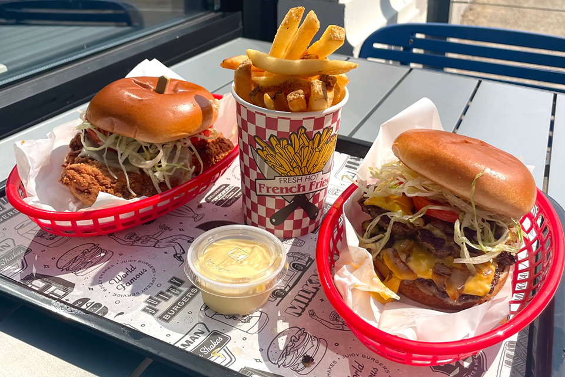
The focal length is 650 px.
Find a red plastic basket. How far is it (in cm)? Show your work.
Position in the image: (115, 212)
Opposite edges: (16, 209), (233, 159)
Size in pixels = √((233 − 16)² + (209 − 159)²) = 223 px
Actual size ≈ 19.7 cm
Depth = focal length × actual size / size in pixels = 650 × 19.7 / 223 = 57.4 cm
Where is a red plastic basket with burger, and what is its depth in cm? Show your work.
Position in the image: (125, 156)
Opposite edges: (13, 205), (232, 106)
Size in pixels = √((232 − 13)² + (205 − 106)²) = 240 px
Actual size ≈ 22.4 cm
Depth = focal length × actual size / size in pixels = 650 × 22.4 / 240 = 60.7 cm
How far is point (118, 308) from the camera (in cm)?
52.7
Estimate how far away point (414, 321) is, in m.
0.499
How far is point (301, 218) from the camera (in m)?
0.604
